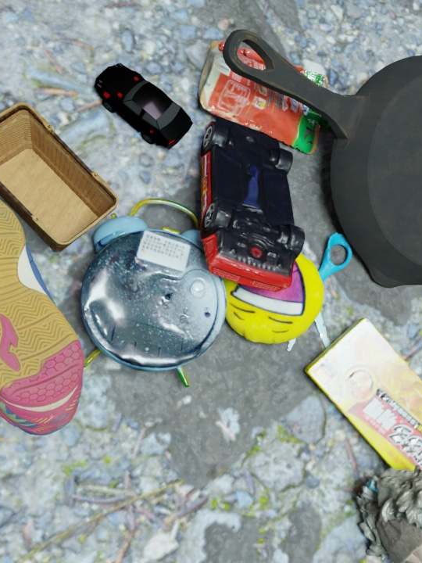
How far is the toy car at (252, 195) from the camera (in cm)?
63.0
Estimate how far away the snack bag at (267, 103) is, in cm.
70.7
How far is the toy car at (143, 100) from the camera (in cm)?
65.1
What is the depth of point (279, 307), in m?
0.625
